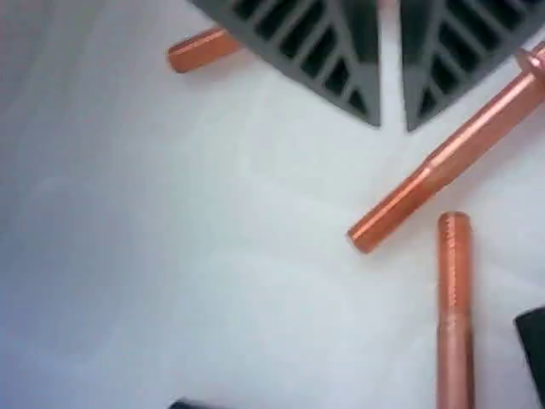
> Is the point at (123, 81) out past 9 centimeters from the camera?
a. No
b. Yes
b
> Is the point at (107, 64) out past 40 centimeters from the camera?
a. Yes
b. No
b
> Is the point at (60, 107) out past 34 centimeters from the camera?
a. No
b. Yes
a
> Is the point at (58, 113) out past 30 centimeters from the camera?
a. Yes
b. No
b
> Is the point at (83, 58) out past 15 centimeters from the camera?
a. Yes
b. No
a
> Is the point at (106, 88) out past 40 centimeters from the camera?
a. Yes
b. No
b
